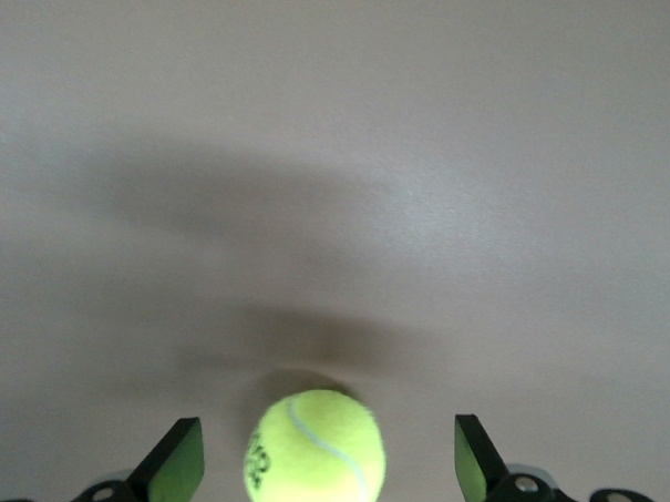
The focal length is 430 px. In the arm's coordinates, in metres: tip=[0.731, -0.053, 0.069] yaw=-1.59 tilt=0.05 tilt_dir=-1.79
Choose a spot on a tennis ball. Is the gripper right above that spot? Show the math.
Tennis ball: pixel (316, 459)
Where the gripper would land: (329, 359)
Offset right in the picture ≈ -0.006 m
Offset up in the picture ≈ -0.029 m
Picture right, in the arm's axes = (cos(yaw), sin(yaw)) = (cos(-1.59), sin(-1.59)) = (-0.019, -1.000)
Picture up, in the arm's axes = (-sin(yaw), cos(yaw)) = (1.000, -0.019)
Move = offset right × picture right + offset up × picture up = -0.006 × (-0.019, -1.000) + (-0.029) × (1.000, -0.019) = (-0.029, 0.007) m
Target = tip + move = (0.731, -0.053) + (-0.029, 0.007) = (0.702, -0.046) m
Length of the move = √((-0.029)² + 0.007²) = 0.030 m
Lined up (within 0.02 m)? 0.030 ≥ 0.02, so no
